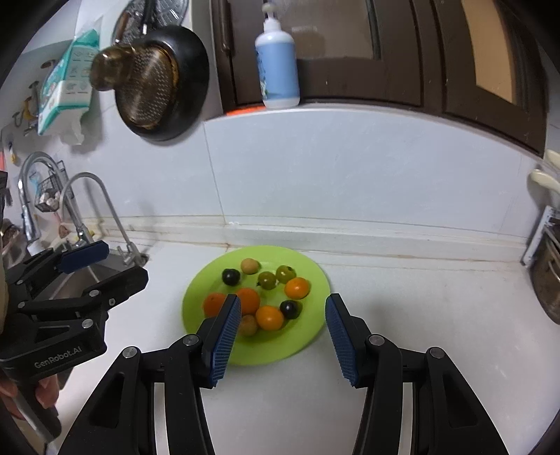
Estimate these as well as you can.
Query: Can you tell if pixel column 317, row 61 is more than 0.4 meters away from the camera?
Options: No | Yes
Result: No
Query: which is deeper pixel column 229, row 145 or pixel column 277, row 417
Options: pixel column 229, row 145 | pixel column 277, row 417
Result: pixel column 229, row 145
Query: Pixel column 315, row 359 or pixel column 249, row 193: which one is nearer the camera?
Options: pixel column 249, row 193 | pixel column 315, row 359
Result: pixel column 315, row 359
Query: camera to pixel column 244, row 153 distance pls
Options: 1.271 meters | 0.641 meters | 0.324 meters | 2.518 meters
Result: 0.324 meters
